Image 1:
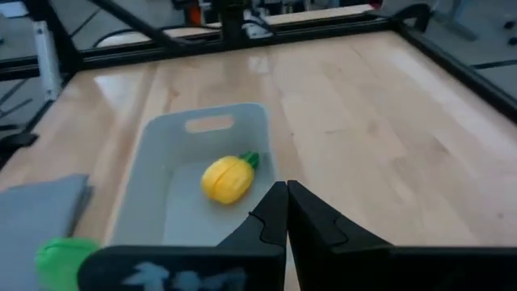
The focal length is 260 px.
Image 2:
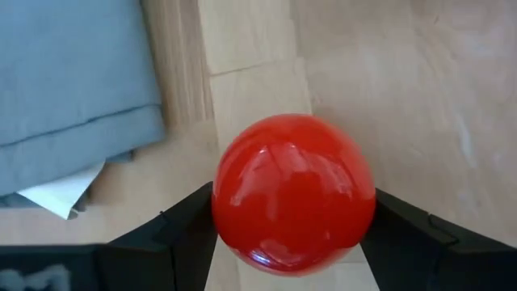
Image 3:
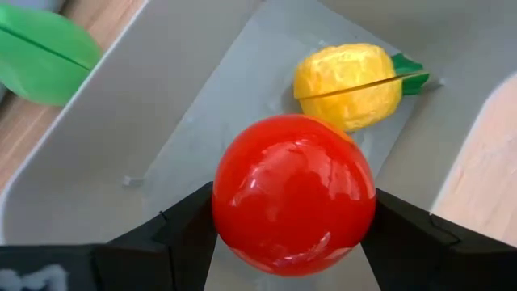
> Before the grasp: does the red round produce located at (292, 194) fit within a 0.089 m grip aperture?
Yes
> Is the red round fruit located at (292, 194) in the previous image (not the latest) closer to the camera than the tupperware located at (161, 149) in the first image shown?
Yes
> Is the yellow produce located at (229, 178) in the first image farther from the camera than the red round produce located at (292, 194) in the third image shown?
Yes
